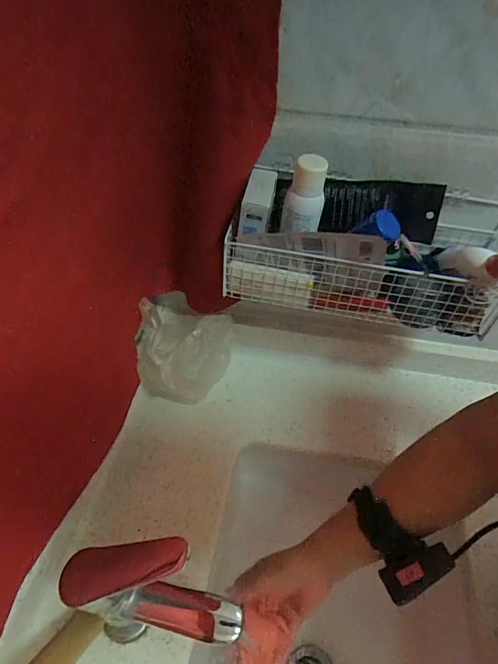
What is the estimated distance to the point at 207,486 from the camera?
53.5 centimetres

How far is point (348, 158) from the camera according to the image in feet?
1.53

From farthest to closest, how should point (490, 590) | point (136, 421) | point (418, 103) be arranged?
point (136, 421)
point (490, 590)
point (418, 103)

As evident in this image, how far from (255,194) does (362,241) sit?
12.3 cm

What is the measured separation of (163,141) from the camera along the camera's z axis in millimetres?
415

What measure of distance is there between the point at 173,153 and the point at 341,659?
2.058ft

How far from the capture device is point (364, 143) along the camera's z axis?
457mm

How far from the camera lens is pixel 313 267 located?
0.45m

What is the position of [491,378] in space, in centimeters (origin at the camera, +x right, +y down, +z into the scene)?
(38.3, 7.4, 64.3)

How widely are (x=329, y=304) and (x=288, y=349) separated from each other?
20.1cm

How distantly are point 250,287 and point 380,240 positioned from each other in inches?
6.27

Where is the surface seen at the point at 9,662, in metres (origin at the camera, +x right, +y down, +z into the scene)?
(-0.228, 0.314, 0.387)

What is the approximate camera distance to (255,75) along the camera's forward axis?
13.17 inches

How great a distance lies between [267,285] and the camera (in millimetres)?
481

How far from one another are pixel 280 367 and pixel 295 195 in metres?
0.31

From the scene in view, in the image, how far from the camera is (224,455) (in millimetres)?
560

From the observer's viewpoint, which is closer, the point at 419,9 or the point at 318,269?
the point at 419,9

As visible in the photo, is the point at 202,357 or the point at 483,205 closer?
the point at 483,205

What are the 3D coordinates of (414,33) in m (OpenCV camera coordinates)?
(0.145, -0.261, 0.357)

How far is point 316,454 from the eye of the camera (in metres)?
0.57

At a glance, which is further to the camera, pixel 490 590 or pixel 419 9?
pixel 490 590

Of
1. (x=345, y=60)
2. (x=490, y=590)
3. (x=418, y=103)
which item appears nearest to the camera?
(x=345, y=60)

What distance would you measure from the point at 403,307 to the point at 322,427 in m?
0.22
